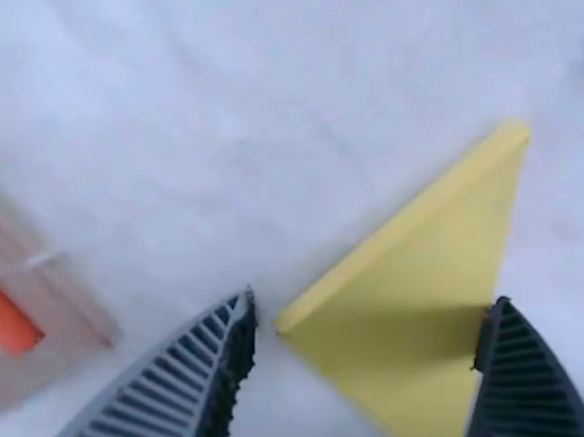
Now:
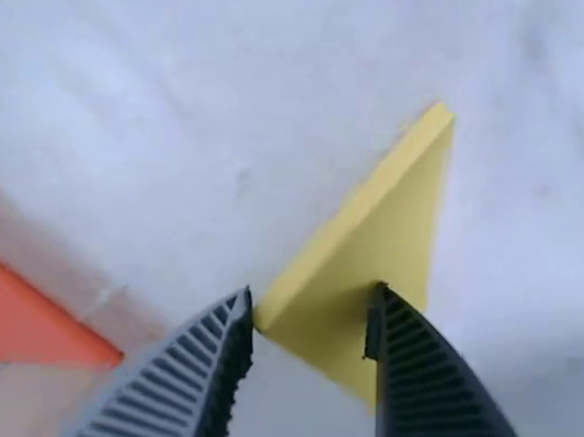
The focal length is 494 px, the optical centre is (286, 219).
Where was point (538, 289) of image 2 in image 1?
hidden
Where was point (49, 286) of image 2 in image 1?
out of view
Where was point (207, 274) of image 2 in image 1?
[165, 257]
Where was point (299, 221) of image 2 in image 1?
[286, 217]
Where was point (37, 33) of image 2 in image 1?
out of view
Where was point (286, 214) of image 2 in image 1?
[273, 205]
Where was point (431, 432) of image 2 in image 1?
on the gripper
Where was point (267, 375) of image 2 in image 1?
hidden
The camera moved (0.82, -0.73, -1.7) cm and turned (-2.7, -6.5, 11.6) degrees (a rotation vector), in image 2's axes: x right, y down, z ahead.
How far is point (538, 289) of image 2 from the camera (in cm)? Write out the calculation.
Same point in image 1: hidden, so can't triangulate
Depth ≈ 13.0 cm
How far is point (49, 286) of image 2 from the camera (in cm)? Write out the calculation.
Same point in image 1: out of view, so can't triangulate
Depth ≈ 12.9 cm
